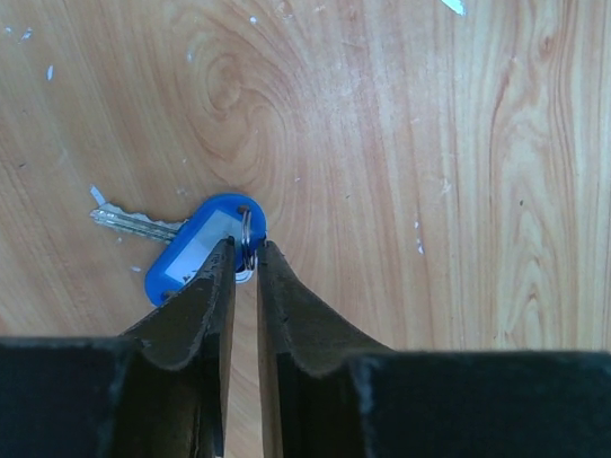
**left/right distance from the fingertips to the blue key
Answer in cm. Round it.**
left: 1 cm

